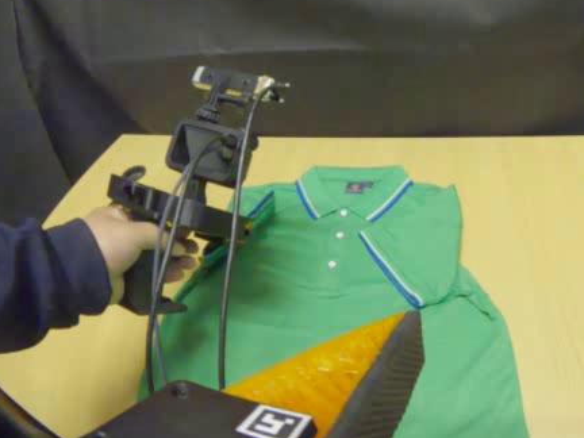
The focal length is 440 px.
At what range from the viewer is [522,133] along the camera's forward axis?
69.2 cm

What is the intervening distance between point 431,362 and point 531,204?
316 mm

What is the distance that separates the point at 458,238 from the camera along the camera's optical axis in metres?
0.531

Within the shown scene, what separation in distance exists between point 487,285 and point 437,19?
0.467m

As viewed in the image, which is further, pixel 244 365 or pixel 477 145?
pixel 477 145

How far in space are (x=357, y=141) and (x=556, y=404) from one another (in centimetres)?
60.7

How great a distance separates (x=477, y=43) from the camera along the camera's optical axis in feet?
1.954

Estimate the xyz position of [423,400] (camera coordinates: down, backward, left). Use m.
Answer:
(0.203, -0.380, -0.102)

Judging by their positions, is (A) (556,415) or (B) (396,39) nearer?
(A) (556,415)

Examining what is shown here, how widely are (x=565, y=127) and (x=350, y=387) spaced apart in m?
0.759

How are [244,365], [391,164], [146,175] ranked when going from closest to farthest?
[244,365], [391,164], [146,175]

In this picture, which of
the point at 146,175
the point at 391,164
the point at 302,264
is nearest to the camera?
the point at 302,264

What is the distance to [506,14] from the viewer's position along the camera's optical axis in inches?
21.33

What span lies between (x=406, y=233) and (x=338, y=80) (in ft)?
1.119

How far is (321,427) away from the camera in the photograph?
96 mm

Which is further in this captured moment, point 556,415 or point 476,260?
point 476,260

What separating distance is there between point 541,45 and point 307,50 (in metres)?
0.402

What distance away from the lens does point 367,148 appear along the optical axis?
30.23 inches

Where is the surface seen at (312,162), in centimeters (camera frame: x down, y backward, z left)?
(-11.0, -76.4, -3.7)

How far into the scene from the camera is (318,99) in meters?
0.767

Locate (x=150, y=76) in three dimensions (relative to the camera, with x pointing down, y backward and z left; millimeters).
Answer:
(-294, -843, 328)

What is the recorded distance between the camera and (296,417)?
0.311 ft

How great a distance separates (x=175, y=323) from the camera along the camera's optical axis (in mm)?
517
